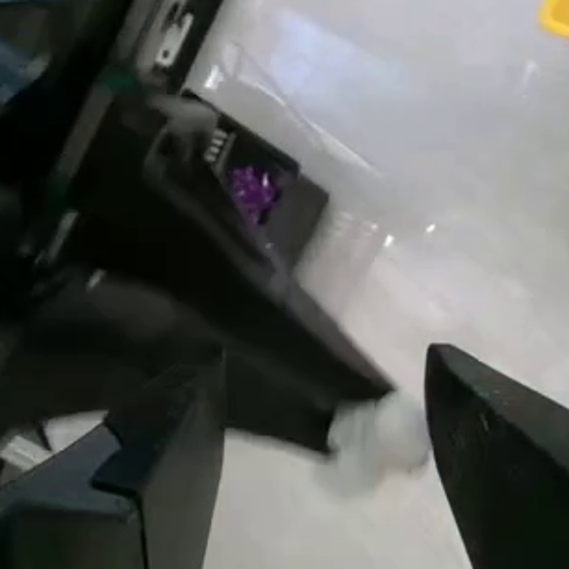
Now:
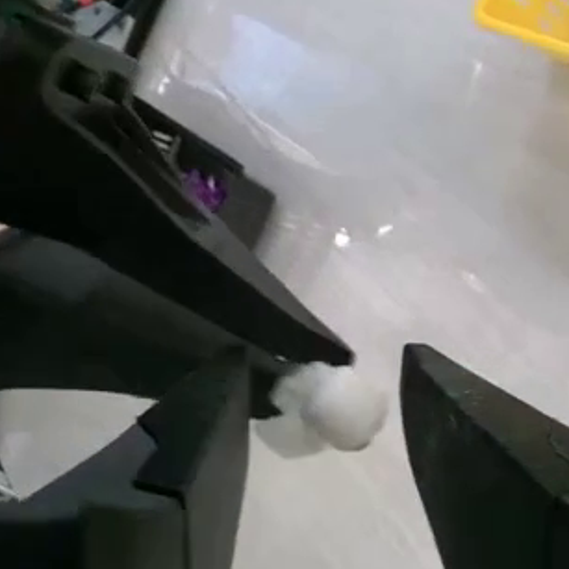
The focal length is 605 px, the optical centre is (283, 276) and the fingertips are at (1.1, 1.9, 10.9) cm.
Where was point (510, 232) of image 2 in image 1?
[563, 237]
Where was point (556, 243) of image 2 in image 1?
out of view
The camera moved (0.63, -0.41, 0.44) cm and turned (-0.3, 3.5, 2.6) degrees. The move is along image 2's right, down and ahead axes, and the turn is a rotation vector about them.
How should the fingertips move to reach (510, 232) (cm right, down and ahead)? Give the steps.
In image 1: (563, 237)
Lens distortion: small
Without the rotation = (563, 237) rotated by (0.3, -3.5, -2.6) degrees = (517, 223)
Parallax in y = 223 - 232 = -9 px, too small to triangulate
Estimated depth ≈ 29.6 cm
Right of the camera = (x - centre x) * depth / focal length = (510 - 283) * 29.6 / 605 = 11.1 cm
Down from the camera = (y - centre y) * depth / focal length = (232 - 276) * 29.6 / 605 = -2.2 cm
Offset = (right, down, depth) - fingertips = (11.1, -2.2, 29.6) - (1.1, 1.9, 10.9) = (10.0, -4.1, 18.7) cm
If I closed now, would that point be between the fingertips? no
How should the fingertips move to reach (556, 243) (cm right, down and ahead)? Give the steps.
In image 1: out of view, so can't triangulate
Estimated depth ≈ 28.1 cm
Right of the camera = (x - centre x) * depth / focal length = (556 - 283) * 28.1 / 605 = 12.7 cm
Down from the camera = (y - centre y) * depth / focal length = (243 - 276) * 28.1 / 605 = -1.5 cm
Offset = (right, down, depth) - fingertips = (12.7, -1.5, 28.1) - (1.1, 1.9, 10.9) = (11.6, -3.4, 17.2) cm
If I closed now, would that point be between the fingertips? no
